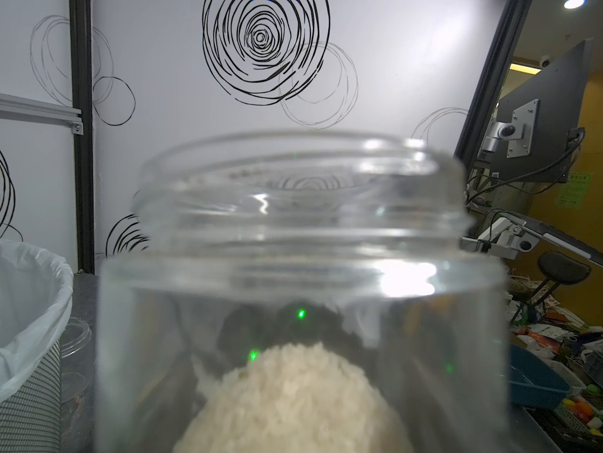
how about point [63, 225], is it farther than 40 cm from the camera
Yes.
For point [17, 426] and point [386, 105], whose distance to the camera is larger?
Point [386, 105].
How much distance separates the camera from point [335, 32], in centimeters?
About 61.9 cm.
